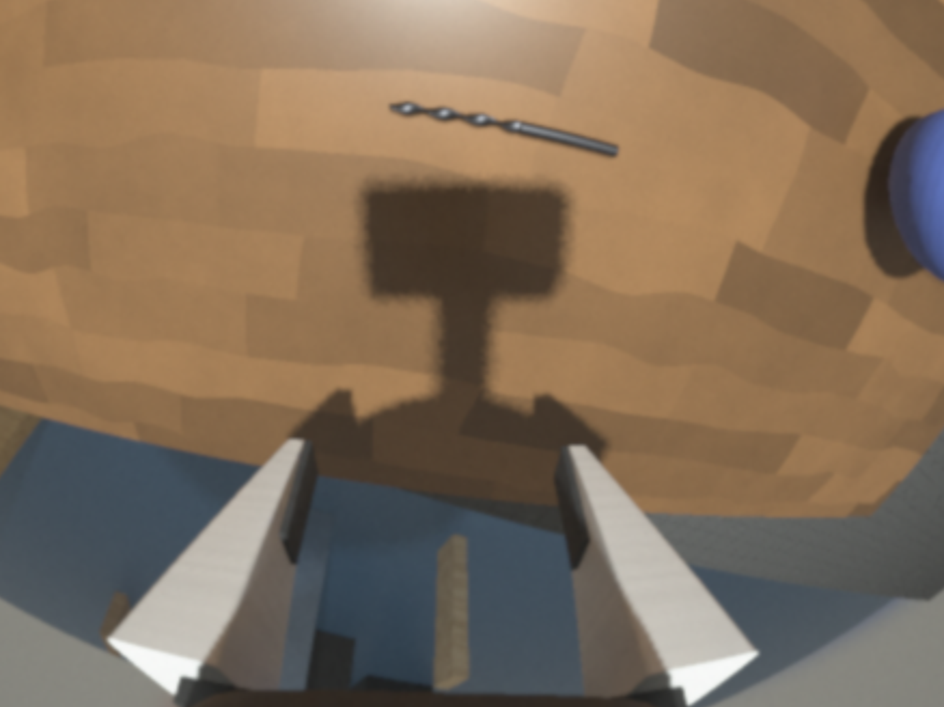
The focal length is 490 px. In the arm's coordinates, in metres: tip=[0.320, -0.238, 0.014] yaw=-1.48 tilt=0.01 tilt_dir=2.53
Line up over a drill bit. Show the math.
Drill bit: at (511, 126)
Spot straight below the gripper: (440, 339)
Error right in the image: about 0.017 m
Error up in the image: about 0.071 m
Image right, in the arm's axes = (cos(yaw), sin(yaw)) = (cos(-1.48), sin(-1.48)) = (0.091, -0.996)
Image up, in the arm's axes = (-sin(yaw), cos(yaw)) = (0.996, 0.091)
Move = error right * image right + error up * image up = 0.017 * (0.091, -0.996) + 0.071 * (0.996, 0.091) = (0.072, -0.010) m
Target = tip + move = (0.320, -0.238) + (0.072, -0.010) = (0.392, -0.248) m
Distance to move = sqrt(0.072^2 + (-0.010)^2) = 0.073 m
Lined up to begin with (within 0.02 m)? 0.073 >= 0.02, so no
